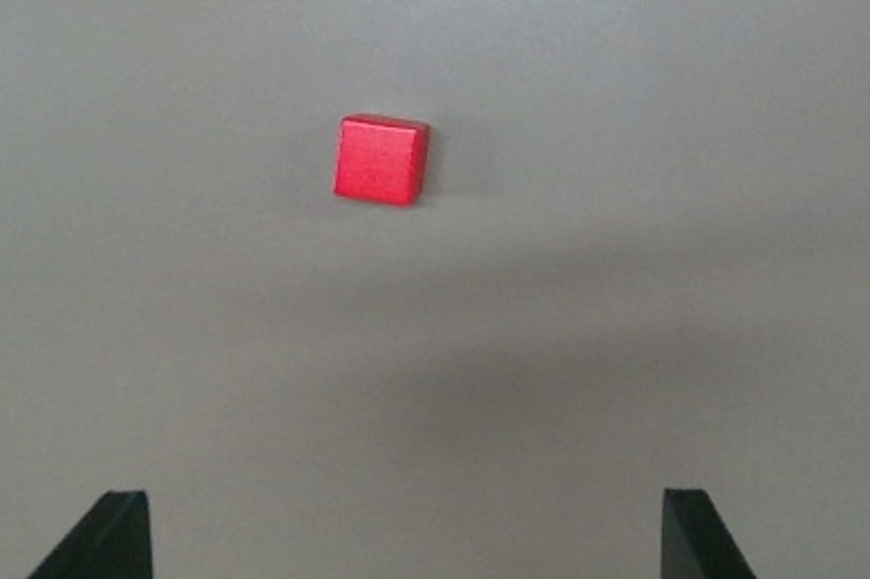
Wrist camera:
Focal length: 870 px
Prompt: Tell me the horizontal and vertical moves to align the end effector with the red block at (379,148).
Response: 1.7 inches to the left, 2.0 inches up

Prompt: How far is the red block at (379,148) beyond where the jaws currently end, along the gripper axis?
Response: 14.8 inches

